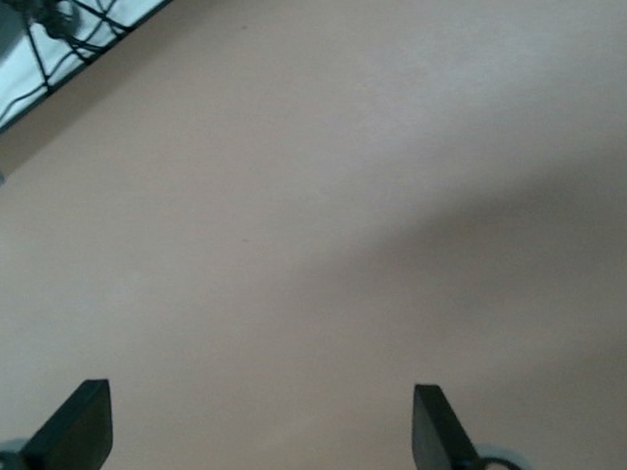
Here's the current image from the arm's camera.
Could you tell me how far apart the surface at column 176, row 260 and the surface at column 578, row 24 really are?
395 mm.
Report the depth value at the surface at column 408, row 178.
420 mm.
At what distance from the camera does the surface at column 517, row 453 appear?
445 mm.
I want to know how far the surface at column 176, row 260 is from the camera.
503 mm.
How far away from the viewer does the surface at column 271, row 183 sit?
456 mm.
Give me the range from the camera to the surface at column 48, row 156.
520 mm.
